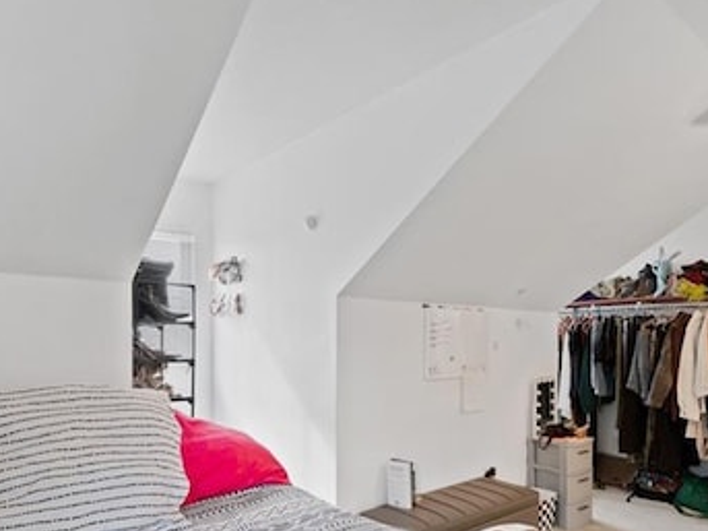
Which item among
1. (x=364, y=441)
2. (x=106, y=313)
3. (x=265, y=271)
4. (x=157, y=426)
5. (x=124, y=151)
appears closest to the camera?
(x=157, y=426)

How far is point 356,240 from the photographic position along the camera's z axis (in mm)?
2832

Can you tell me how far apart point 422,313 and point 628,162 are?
1.36 meters

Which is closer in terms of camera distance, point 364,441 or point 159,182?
point 159,182

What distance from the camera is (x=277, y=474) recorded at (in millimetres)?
1946

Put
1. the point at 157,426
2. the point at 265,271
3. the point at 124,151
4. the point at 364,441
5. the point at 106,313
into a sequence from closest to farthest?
the point at 157,426 < the point at 124,151 < the point at 106,313 < the point at 364,441 < the point at 265,271

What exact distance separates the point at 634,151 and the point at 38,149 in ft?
8.29

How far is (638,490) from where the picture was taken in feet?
13.3

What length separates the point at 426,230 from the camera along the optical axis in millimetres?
2691

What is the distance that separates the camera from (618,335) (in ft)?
14.0

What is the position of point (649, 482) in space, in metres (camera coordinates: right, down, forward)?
(2.34, 1.71, 3.98)

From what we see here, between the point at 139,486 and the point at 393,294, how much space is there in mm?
1768

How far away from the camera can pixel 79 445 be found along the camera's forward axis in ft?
4.94

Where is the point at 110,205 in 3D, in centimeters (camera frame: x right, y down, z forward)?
(-86, -20, 216)

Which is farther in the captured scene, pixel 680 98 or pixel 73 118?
pixel 680 98

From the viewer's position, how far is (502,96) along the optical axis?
2207 millimetres

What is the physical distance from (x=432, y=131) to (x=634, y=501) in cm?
338

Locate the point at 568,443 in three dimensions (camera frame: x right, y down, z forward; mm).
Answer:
(1474, 1216, 3544)

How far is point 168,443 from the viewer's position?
5.40 feet

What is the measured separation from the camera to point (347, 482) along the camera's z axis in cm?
277

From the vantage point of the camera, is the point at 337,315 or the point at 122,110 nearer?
the point at 122,110

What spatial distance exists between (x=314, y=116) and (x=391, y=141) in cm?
48

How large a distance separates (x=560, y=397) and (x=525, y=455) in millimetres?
878
